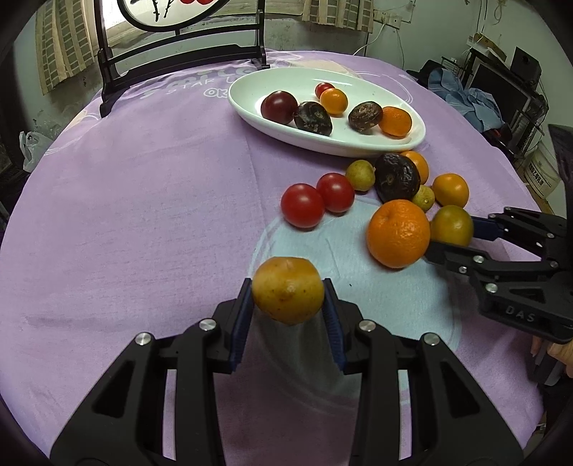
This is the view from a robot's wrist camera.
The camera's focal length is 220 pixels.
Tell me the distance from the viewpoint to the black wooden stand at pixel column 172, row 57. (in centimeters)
31.0
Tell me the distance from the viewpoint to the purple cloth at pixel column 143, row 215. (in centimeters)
15.3
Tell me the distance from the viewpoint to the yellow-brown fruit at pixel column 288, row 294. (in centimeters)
9.3
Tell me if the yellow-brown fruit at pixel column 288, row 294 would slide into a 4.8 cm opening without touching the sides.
Yep
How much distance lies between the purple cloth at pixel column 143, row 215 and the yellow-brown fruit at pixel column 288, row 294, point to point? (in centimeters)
13.7
